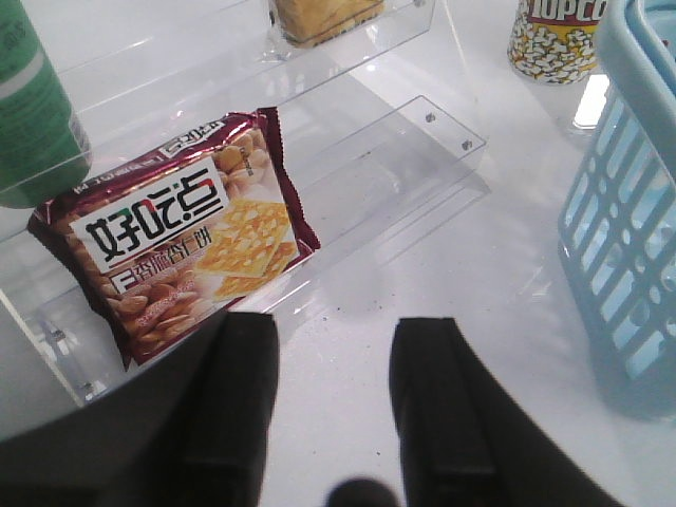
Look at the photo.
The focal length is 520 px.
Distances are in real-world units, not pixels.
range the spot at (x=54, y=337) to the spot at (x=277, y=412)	0.162 meters.
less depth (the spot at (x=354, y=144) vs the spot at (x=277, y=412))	The spot at (x=277, y=412).
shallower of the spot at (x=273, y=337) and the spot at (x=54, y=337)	The spot at (x=273, y=337).
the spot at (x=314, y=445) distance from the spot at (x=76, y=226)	0.184 meters.
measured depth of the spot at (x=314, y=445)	0.316 meters.
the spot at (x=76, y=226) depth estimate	0.260 meters.
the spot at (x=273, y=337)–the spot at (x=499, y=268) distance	0.315 meters.
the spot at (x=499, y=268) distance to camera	0.392 meters.
